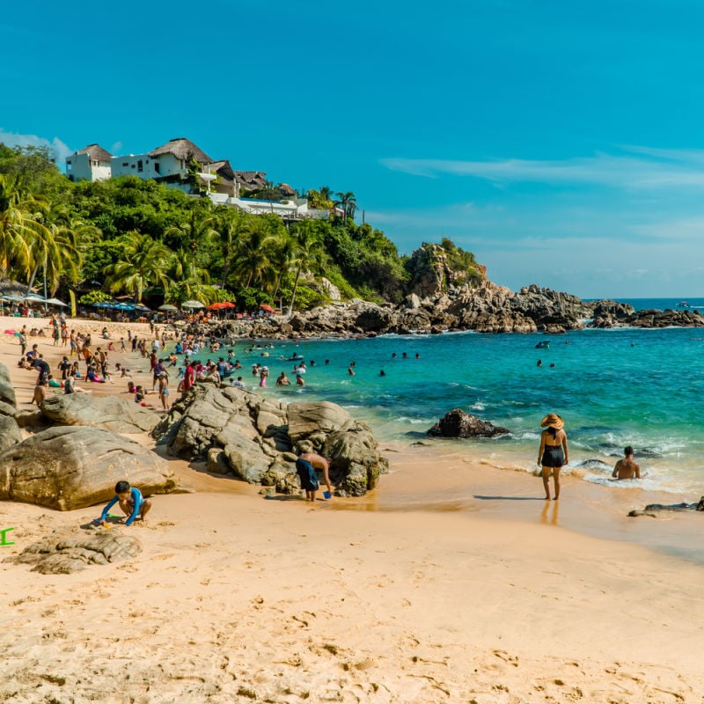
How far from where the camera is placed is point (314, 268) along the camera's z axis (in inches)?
2822

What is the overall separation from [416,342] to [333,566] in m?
49.0

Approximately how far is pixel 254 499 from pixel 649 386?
24.1 meters

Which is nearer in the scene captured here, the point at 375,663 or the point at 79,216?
the point at 375,663

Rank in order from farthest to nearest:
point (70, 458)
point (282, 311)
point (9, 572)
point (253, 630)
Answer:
point (282, 311) → point (70, 458) → point (9, 572) → point (253, 630)

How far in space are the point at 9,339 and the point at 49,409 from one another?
29631mm

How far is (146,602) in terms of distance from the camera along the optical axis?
5984 millimetres

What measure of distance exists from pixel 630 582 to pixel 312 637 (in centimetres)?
440

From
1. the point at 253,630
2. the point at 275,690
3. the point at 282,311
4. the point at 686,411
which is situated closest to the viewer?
the point at 275,690

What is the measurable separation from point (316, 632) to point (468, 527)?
494 cm

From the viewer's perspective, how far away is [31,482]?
9.56 metres

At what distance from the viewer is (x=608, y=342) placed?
55.5 metres

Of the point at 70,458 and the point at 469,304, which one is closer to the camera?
the point at 70,458

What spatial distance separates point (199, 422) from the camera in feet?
46.9

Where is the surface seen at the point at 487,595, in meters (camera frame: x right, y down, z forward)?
(1.62, 2.92, 6.58)

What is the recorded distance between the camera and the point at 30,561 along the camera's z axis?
23.3 feet

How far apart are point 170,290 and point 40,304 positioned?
12.3 m

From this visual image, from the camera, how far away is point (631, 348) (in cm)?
4953

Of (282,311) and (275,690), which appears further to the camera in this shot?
(282,311)

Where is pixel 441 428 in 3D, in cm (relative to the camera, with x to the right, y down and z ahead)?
(299, 255, 1836)

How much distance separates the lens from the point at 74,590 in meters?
6.24

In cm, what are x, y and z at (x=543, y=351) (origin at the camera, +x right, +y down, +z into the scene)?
(1684, -4, 4819)

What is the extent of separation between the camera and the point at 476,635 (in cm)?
554
